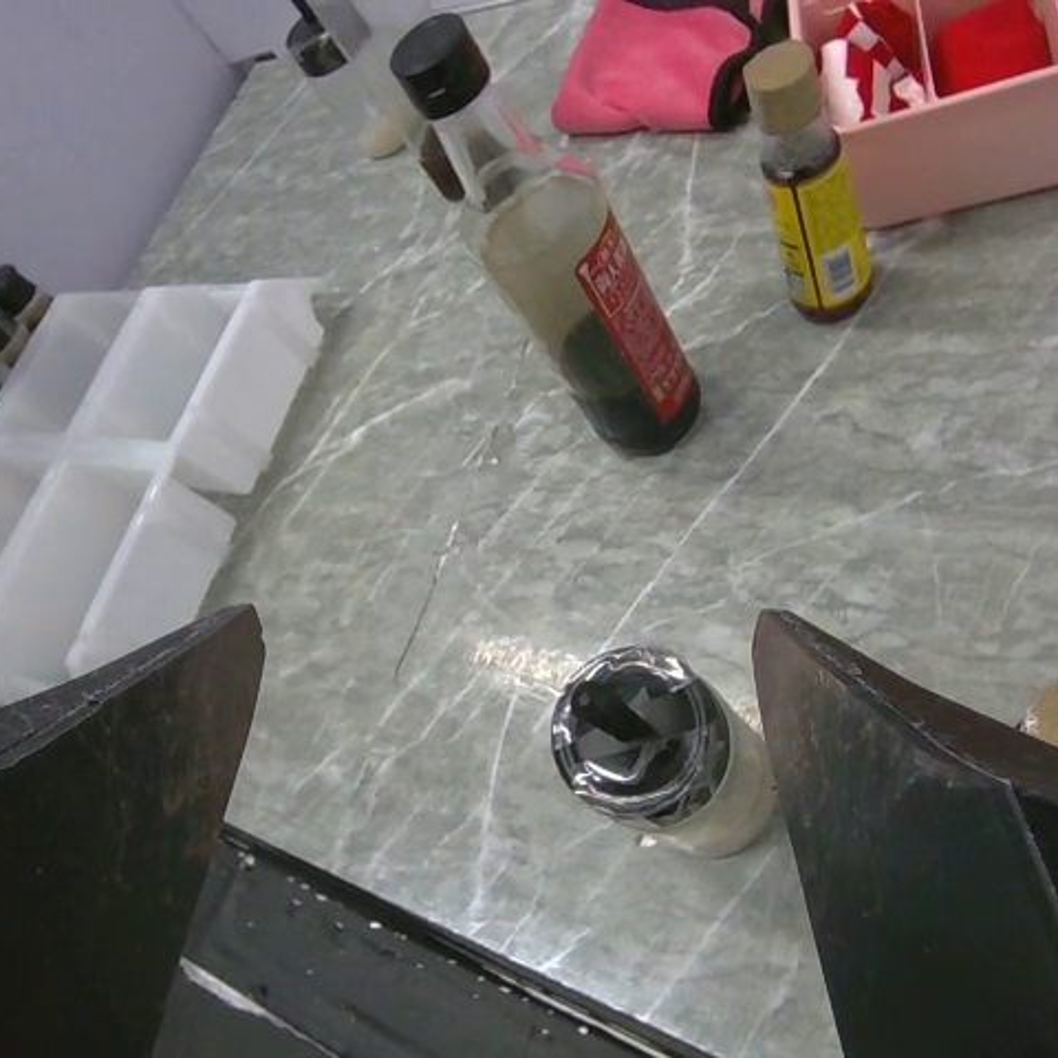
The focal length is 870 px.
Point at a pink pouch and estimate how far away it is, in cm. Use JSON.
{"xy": [655, 65], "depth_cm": 61.1}
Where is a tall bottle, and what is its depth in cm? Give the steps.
Pixel: (547, 241)
Edge pixels: (486, 265), (606, 205)
Size in pixels = sqrt((606 - 486)**2 + (265 - 205)**2) = 134 px
Physical size ~ 5.6 cm
Depth = focal length * physical size / size in pixels = 870 * 5.6 / 134 = 36.4 cm
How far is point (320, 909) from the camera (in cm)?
45.8
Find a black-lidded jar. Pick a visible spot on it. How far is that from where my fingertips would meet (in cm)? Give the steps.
Where the fingertips would meet: at (502, 633), depth ~ 14.9 cm
Black-lidded jar: at (651, 748), depth ~ 30.0 cm
Ahead = object depth - fingertip depth = 30.0 - 14.9 = 15.1 cm
Right of the fingertips ~ 4.6 cm
Down from the fingertips ~ 5.9 cm
Straight-line distance = sqrt(ahead**2 + right**2 + down**2) = sqrt(15.1**2 + 4.6**2 + 5.9**2) = 16.9 cm
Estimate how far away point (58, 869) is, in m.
0.088
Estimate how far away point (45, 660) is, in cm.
60.6
